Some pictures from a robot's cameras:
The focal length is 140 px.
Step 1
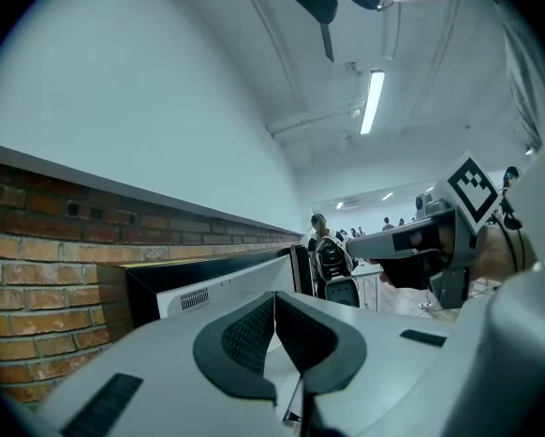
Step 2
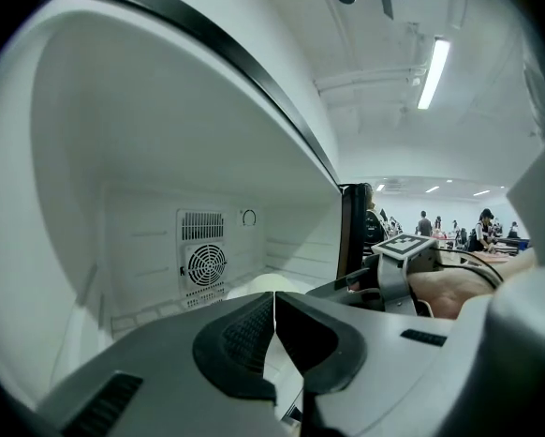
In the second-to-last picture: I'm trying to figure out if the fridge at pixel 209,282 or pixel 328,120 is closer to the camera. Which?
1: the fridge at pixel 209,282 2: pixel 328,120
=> 1
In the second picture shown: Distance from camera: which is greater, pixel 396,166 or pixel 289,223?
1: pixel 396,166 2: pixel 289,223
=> 1
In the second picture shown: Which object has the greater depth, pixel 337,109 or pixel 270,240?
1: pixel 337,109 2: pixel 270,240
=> 1
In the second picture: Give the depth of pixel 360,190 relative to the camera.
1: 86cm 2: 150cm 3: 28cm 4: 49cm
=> 3
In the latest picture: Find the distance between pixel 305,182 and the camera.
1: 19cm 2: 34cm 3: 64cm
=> 1
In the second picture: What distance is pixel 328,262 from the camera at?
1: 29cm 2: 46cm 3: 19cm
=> 1
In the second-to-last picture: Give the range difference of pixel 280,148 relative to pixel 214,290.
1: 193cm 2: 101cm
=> 1
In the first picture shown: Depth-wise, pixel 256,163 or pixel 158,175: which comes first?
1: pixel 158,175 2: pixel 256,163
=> 1
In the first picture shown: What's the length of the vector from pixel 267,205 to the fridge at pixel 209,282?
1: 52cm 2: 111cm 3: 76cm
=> 2
